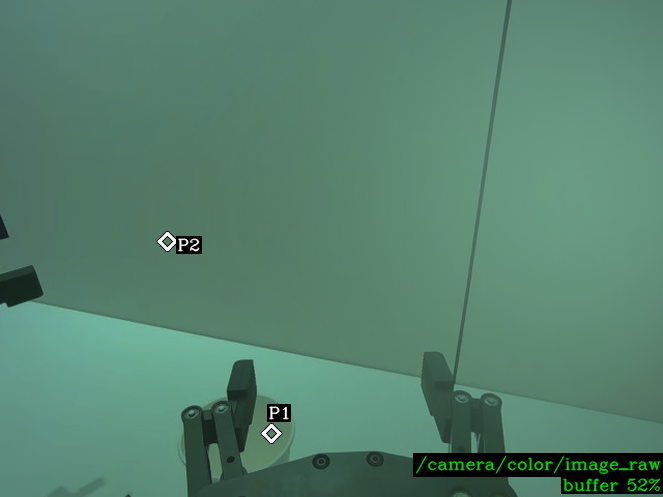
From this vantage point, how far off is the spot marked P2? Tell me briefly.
The camera is 60.1 centimeters from the spot marked P2.
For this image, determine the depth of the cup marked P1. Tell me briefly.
The camera is 35.3 centimeters from the cup marked P1.
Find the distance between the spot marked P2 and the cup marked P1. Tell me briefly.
That's roughly 35.5 centimeters.
